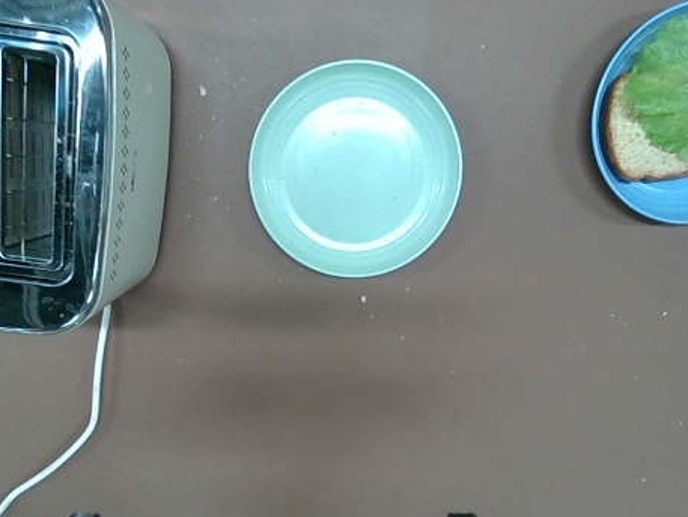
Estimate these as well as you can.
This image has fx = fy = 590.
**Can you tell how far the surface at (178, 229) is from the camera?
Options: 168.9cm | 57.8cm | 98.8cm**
57.8cm

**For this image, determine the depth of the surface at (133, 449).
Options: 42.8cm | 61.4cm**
61.4cm

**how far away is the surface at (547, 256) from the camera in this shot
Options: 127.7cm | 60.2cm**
60.2cm

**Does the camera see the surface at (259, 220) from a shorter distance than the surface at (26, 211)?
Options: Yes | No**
No

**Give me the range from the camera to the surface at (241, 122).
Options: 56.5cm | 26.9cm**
56.5cm

